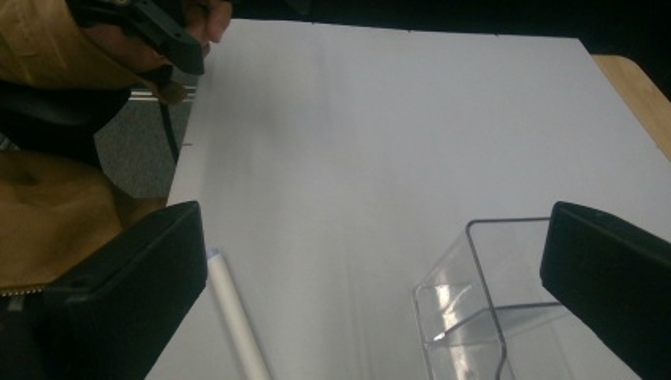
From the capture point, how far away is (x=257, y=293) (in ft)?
0.808

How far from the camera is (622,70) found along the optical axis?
0.496m

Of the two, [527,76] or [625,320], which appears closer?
[625,320]

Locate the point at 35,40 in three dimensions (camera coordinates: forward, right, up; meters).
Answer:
(0.259, -0.227, 0.113)

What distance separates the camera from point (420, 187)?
0.317 meters

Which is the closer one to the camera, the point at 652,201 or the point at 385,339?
the point at 385,339

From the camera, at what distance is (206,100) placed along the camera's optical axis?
34.7 cm

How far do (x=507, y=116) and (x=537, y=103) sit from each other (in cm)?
5.2

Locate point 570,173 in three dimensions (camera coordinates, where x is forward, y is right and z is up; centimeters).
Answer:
(34.7, 23.9, 1.7)

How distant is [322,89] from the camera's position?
37.7 cm

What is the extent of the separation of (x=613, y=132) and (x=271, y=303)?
1.367 feet

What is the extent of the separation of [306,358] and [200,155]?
7.59 inches

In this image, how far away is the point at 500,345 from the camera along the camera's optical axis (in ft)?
0.491

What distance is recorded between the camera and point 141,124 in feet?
3.905

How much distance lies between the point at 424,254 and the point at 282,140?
6.55 inches

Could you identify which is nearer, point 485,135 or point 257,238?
point 257,238

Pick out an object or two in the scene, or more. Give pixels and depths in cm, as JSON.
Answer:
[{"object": "marker", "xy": [238, 325], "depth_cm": 22.4}, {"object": "box", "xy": [475, 315], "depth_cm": 17.1}]

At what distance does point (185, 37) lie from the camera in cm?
18.2
